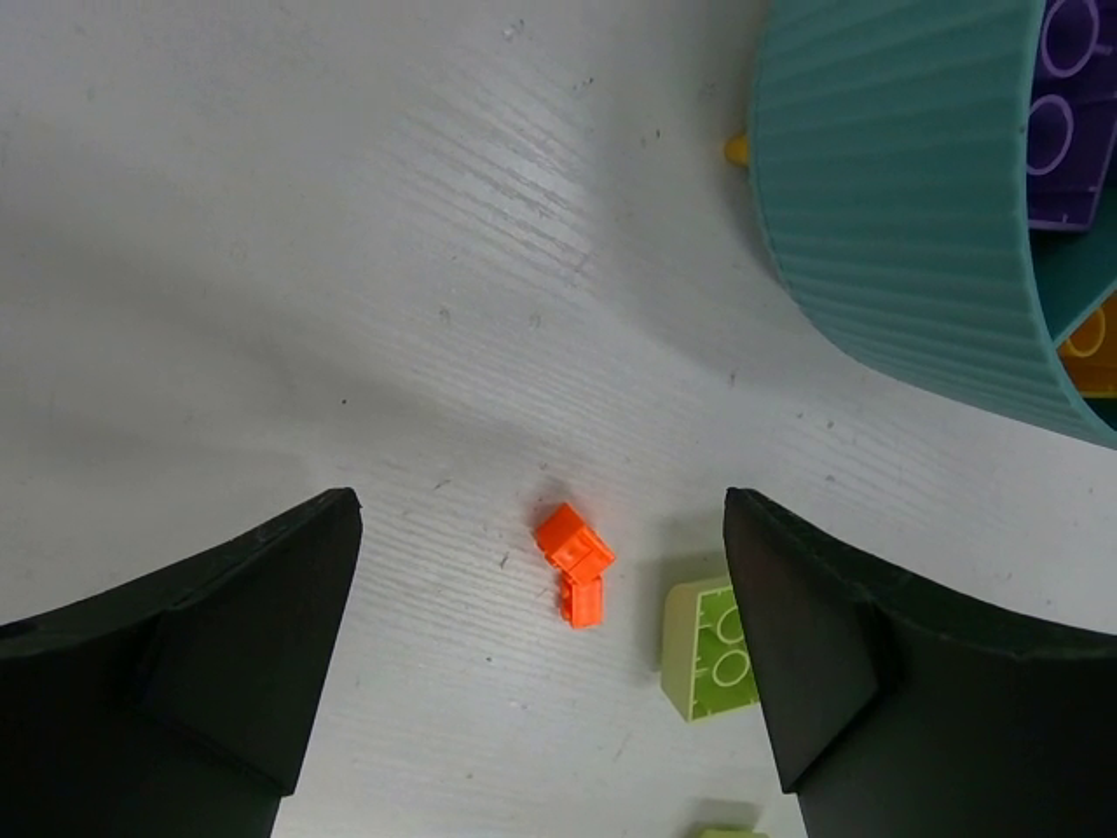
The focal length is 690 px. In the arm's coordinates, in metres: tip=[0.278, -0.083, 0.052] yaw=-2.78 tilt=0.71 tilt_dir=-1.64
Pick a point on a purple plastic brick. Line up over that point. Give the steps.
Purple plastic brick: pixel (1072, 121)
Spot straight below the gripper: (488, 449)
Gap right in the picture ≈ 0.090 m
Gap up in the picture ≈ 0.077 m
Picture right, in the arm's axes = (cos(yaw), sin(yaw)) = (cos(-2.78), sin(-2.78)) = (-0.935, -0.354)
Picture up, in the arm's axes = (-sin(yaw), cos(yaw)) = (0.354, -0.935)
Move = gap right × picture right + gap up × picture up = 0.090 × (-0.935, -0.354) + 0.077 × (0.354, -0.935) = (-0.057, -0.104) m
New position = tip + move = (0.278, -0.083) + (-0.057, -0.104) = (0.221, -0.187) m
Length of the move = √((-0.057)² + (-0.104)²) = 0.119 m
Lined up before moving (within 0.02 m)? 0.119 ≥ 0.02, so no
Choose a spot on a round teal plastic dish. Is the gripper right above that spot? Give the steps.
Round teal plastic dish: pixel (890, 117)
Spot straight below the gripper: (488, 449)
Gap right in the picture ≈ 0.053 m
Gap up in the picture ≈ 0.076 m
Picture right, in the arm's axes = (cos(yaw), sin(yaw)) = (cos(-2.78), sin(-2.78)) = (-0.935, -0.354)
Picture up, in the arm's axes = (-sin(yaw), cos(yaw)) = (0.354, -0.935)
Move = gap right × picture right + gap up × picture up = 0.053 × (-0.935, -0.354) + 0.076 × (0.354, -0.935) = (-0.023, -0.090) m
New position = tip + move = (0.278, -0.083) + (-0.023, -0.090) = (0.255, -0.173) m
Length of the move = √((-0.023)² + (-0.090)²) = 0.093 m
Lined up (within 0.02 m)? 0.093 ≥ 0.02, so no
